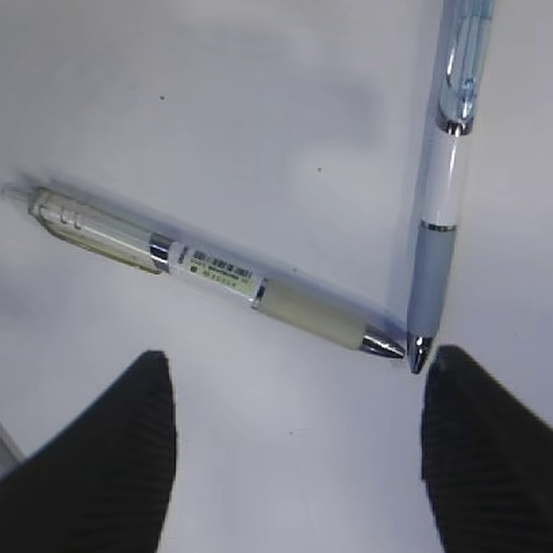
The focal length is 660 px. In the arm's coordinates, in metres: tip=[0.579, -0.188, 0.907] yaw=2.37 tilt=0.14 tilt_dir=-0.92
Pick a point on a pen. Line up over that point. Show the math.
Pen: pixel (467, 41)
Going straight down, the gripper lands at: (335, 174)
Error right in the image ≈ 0.040 m
Error up in the image ≈ 0.044 m
Image right, in the arm's axes = (cos(yaw), sin(yaw)) = (cos(2.37), sin(2.37)) = (-0.717, 0.697)
Image up, in the arm's axes = (-sin(yaw), cos(yaw)) = (-0.697, -0.717)
Move = error right × image right + error up × image up = 0.040 × (-0.717, 0.697) + 0.044 × (-0.697, -0.717) = (-0.059, -0.004) m
Target = tip + move = (0.579, -0.188) + (-0.059, -0.004) = (0.520, -0.192) m
Distance to move = √((-0.059)² + (-0.004)²) = 0.059 m
Already lined up (within 0.02 m)? 0.059 ≥ 0.02, so no
